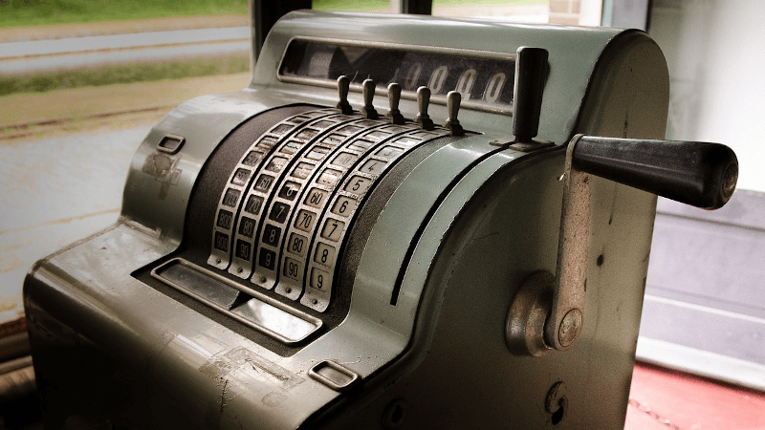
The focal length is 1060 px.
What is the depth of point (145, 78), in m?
1.015
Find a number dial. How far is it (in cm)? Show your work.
Pixel: (303, 199)
Edge pixels: (236, 275), (372, 120)
Size in the image = sqrt((372 - 236)^2 + (275 - 120)^2) = 206 px
Real size ≈ 14.4 cm
Depth = focal length * real size / size in the image = 1060 * 14.4 / 206 = 74.1 cm
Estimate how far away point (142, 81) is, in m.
1.013
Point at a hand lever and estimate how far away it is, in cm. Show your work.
Pixel: (629, 167)
Edge pixels: (507, 345), (683, 142)
Size in the image = sqrt((683 - 507)^2 + (345 - 142)^2) = 269 px
Real size ≈ 16.7 cm
Depth = focal length * real size / size in the image = 1060 * 16.7 / 269 = 65.8 cm
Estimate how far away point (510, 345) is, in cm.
69.1
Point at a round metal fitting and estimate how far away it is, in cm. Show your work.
Pixel: (530, 315)
Edge pixels: (520, 354), (540, 271)
Size in the image = sqrt((540 - 520)^2 + (354 - 271)^2) = 85 px
Real size ≈ 5.6 cm
Depth = focal length * real size / size in the image = 1060 * 5.6 / 85 = 69.8 cm
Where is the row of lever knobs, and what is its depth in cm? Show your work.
Pixel: (395, 105)
Edge pixels: (338, 92), (456, 116)
Size in the image = sqrt((456 - 338)^2 + (116 - 92)^2) = 120 px
Real size ≈ 8.8 cm
Depth = focal length * real size / size in the image = 1060 * 8.8 / 120 = 77.7 cm
